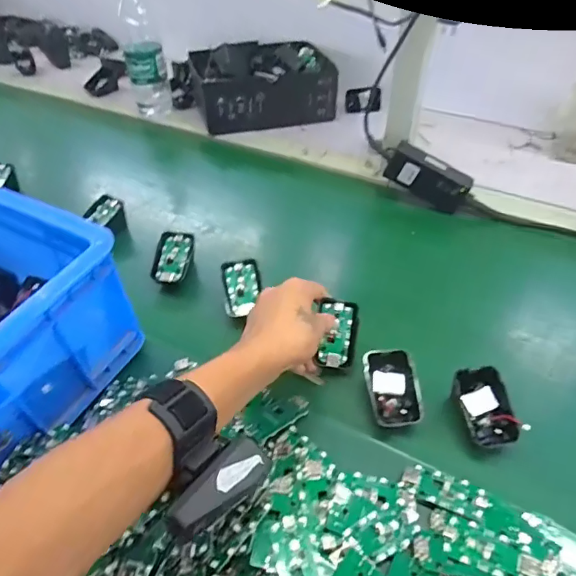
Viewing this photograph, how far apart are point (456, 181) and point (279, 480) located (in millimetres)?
461

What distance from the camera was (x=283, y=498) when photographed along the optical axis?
0.367 meters

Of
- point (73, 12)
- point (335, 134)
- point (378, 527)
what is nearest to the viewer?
point (378, 527)

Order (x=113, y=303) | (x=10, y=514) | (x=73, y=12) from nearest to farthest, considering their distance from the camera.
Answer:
(x=10, y=514)
(x=113, y=303)
(x=73, y=12)

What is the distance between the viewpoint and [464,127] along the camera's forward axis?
0.859 metres

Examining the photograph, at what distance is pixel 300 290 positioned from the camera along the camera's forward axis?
1.402ft

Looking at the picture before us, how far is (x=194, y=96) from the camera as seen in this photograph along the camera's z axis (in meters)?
0.929

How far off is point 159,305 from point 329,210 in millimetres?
637

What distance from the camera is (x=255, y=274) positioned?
21.59 inches

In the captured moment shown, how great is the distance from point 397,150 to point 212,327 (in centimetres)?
34.9

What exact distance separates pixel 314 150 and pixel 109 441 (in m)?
0.637

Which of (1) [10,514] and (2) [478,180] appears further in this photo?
(2) [478,180]

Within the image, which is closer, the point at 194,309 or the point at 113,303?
the point at 113,303

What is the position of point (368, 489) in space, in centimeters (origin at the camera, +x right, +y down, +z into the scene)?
(6.4, 16.2, 38.3)

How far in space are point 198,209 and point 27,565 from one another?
89.9 centimetres

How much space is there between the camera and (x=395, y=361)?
450 mm

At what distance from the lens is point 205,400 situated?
307mm

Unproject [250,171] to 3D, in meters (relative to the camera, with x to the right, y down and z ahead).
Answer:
(-0.081, -0.254, 1.041)

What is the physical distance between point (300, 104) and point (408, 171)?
0.285 m

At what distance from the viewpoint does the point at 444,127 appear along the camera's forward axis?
0.861 metres

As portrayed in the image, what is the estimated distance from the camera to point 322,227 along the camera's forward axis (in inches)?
45.50

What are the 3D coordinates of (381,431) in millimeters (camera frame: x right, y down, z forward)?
(88, 134, 445)

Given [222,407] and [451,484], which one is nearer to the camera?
[222,407]
